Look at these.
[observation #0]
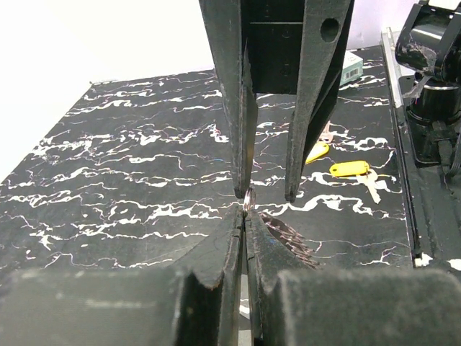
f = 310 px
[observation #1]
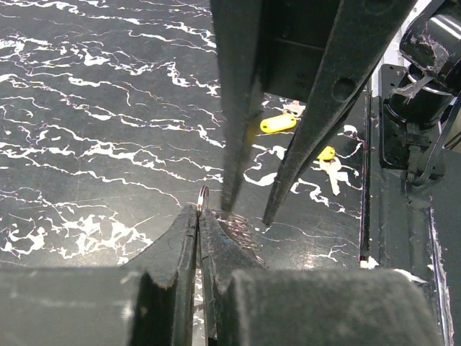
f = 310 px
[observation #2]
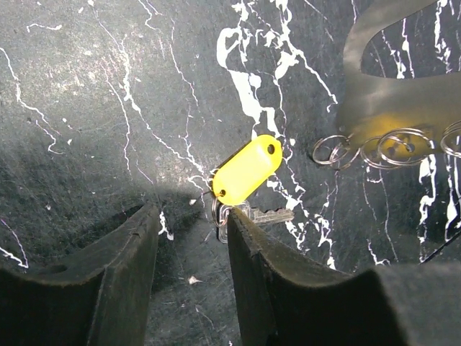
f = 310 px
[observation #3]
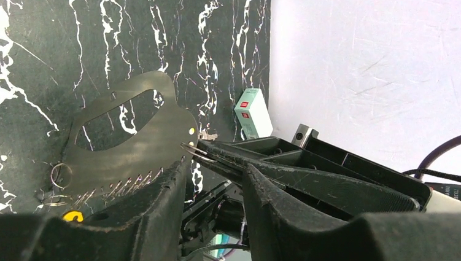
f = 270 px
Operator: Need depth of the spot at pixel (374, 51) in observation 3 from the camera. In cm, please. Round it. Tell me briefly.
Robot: 53 centimetres from the camera.
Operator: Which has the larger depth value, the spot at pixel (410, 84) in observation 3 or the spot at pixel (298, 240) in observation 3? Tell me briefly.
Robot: The spot at pixel (410, 84) in observation 3 lies farther out.
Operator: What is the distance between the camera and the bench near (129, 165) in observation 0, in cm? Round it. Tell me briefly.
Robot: About 54 centimetres from the camera.
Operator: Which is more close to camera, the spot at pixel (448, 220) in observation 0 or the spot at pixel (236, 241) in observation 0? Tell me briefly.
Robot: The spot at pixel (236, 241) in observation 0 is closest.
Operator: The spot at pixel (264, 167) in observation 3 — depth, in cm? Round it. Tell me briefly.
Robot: It's about 15 centimetres away.
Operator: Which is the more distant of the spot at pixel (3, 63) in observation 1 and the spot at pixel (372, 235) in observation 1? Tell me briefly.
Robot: the spot at pixel (3, 63) in observation 1
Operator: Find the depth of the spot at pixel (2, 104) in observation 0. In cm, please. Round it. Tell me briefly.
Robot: About 65 centimetres.
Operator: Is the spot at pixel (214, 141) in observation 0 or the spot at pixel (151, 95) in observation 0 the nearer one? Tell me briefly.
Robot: That's the spot at pixel (214, 141) in observation 0.
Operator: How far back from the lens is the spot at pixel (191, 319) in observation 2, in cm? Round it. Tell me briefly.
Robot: Around 17 centimetres.
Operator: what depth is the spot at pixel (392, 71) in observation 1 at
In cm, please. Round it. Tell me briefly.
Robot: Estimated at 48 centimetres.
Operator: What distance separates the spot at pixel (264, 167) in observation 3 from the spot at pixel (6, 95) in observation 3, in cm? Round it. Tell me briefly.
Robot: I get 19 centimetres.
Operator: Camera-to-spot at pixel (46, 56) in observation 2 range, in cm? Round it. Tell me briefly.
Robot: Estimated at 12 centimetres.
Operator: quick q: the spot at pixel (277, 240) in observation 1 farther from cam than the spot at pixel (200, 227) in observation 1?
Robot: Yep.
